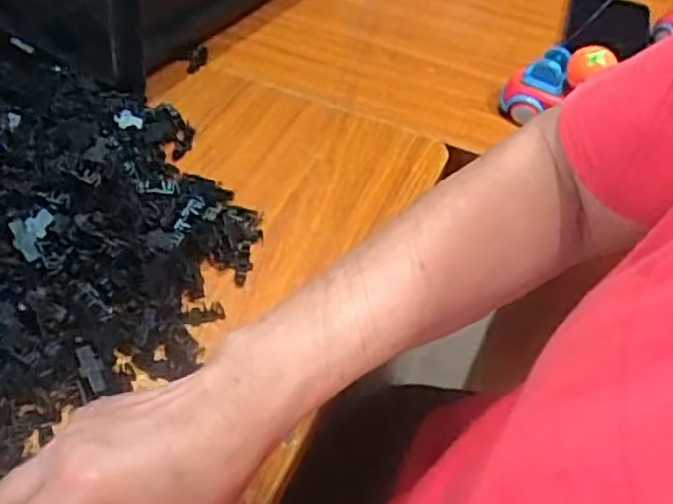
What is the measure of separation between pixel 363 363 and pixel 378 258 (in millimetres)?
52

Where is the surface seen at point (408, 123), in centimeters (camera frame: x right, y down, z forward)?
(6.0, -10.8, 60.3)

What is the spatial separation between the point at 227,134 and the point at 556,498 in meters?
0.40

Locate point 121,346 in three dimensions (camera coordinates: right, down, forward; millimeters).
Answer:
(-128, 57, 420)

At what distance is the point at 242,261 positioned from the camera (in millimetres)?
480

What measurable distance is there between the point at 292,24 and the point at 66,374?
0.44m

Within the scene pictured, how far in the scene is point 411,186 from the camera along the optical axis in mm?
551

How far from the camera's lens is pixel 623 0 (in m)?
0.80

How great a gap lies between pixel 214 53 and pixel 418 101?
0.19 metres

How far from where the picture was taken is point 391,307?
347 millimetres

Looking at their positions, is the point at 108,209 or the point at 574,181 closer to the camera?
the point at 574,181

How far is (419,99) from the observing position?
62.9 cm

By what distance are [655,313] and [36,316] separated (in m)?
0.31

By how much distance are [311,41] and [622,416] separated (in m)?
0.52

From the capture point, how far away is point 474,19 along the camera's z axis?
2.467 ft

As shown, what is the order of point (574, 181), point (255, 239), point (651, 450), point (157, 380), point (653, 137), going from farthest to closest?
point (255, 239)
point (157, 380)
point (574, 181)
point (653, 137)
point (651, 450)

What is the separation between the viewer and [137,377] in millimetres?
418

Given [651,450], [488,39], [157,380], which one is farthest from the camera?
[488,39]

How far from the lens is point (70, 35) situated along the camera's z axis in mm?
576

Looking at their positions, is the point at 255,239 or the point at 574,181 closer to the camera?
the point at 574,181

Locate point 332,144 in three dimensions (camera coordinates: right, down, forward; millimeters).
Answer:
(-4, -88, 576)

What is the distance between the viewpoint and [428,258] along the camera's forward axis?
35.8cm

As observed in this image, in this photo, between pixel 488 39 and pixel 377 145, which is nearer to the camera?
pixel 377 145
